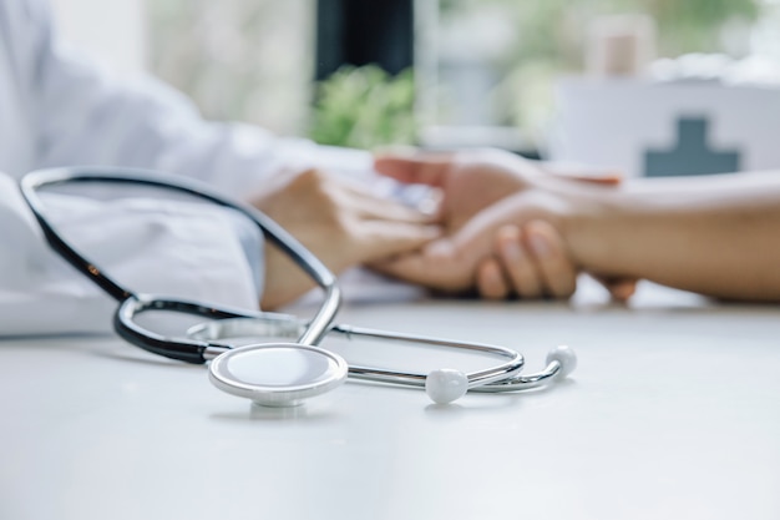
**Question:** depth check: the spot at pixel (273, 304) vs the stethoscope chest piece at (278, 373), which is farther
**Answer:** the spot at pixel (273, 304)

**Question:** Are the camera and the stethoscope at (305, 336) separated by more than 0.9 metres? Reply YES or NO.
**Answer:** NO

